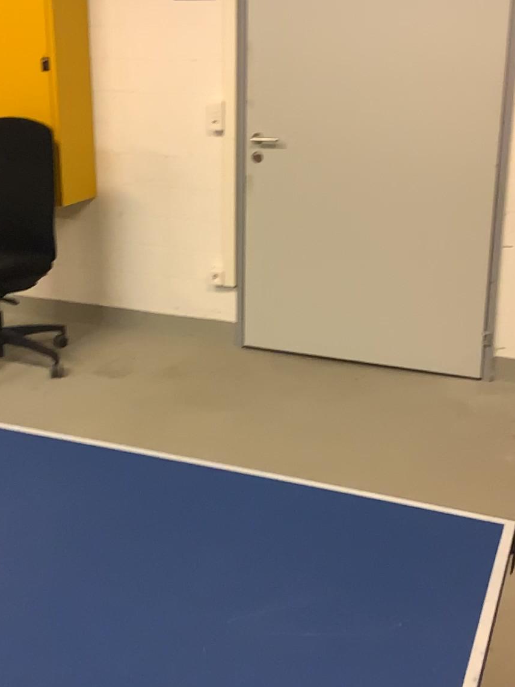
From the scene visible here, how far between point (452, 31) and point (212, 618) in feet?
10.4

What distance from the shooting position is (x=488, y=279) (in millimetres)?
4130

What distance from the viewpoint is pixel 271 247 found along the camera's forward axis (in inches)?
174

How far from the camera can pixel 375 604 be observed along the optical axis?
1.35 metres

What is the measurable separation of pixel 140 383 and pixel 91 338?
0.60 metres

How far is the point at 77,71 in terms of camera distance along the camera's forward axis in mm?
4486

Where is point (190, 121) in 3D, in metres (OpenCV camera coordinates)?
(-0.31, -1.03, 4.41)

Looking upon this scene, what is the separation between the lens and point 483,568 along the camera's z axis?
143cm

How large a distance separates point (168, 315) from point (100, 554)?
339 cm

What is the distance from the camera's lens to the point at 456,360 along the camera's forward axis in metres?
4.29

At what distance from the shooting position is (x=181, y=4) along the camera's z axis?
4.24m

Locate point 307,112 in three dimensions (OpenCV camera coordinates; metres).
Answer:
(0.22, -1.02, 4.18)

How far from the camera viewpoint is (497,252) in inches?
161

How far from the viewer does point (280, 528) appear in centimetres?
154

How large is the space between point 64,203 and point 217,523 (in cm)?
347

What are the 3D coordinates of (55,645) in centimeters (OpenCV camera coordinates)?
(-26, 38, 125)
